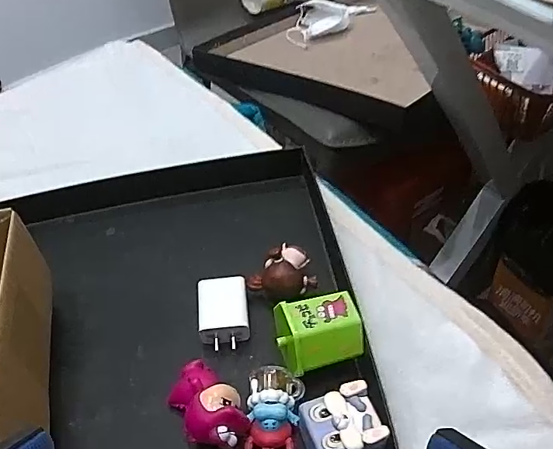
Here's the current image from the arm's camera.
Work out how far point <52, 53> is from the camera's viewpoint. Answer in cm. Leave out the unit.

161.8

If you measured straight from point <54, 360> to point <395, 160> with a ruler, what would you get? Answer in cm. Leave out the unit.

51.4

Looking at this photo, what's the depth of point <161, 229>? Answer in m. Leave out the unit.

0.495

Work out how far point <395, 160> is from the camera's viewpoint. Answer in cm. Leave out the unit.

75.4

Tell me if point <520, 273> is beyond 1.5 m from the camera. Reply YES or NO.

NO

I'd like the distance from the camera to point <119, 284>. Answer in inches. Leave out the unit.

17.8

